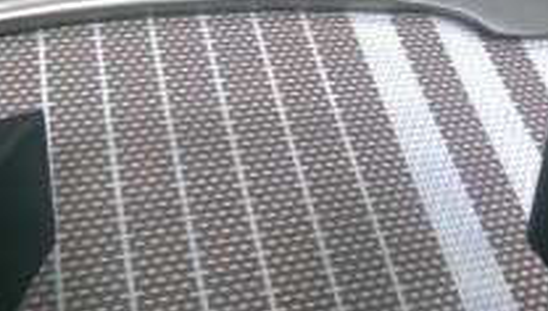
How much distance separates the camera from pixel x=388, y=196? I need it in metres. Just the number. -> 0.126
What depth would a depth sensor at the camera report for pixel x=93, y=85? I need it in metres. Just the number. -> 0.125
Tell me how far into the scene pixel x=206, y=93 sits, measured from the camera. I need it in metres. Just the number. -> 0.129
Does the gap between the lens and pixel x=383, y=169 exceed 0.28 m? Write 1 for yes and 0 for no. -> 0
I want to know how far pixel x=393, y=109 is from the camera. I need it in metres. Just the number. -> 0.137
